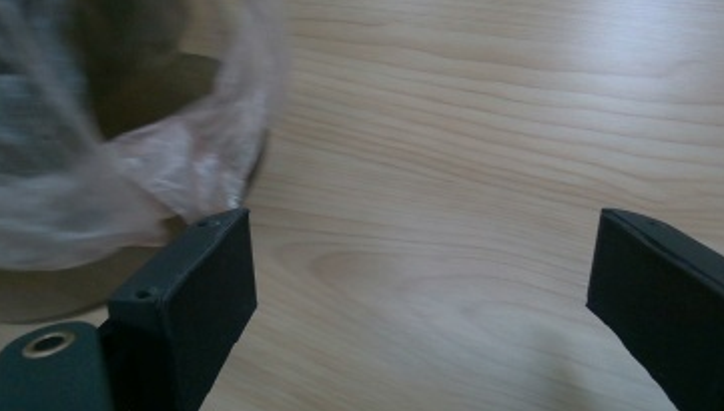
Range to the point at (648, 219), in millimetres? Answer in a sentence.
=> Along the camera's viewing axis, the point at (648, 219) is 83mm out.
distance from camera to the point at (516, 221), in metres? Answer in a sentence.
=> The camera sees the point at (516, 221) at a depth of 0.141m.
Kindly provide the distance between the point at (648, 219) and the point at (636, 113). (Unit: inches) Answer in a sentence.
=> The point at (648, 219) and the point at (636, 113) sit about 3.8in from each other.
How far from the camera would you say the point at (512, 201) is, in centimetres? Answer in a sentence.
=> The point at (512, 201) sits 14.6cm from the camera.
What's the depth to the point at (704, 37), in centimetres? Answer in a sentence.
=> In camera coordinates, the point at (704, 37) has a depth of 17.4cm.
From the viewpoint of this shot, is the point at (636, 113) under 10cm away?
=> No.
